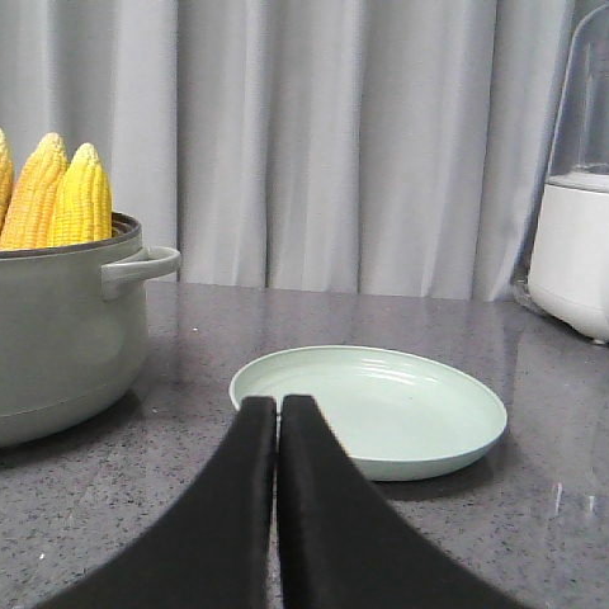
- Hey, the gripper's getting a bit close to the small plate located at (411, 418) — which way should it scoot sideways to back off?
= left
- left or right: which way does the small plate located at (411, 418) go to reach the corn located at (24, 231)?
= left
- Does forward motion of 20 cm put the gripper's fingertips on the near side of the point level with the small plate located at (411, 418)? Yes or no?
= Yes.
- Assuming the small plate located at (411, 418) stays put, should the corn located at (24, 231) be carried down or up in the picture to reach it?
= down
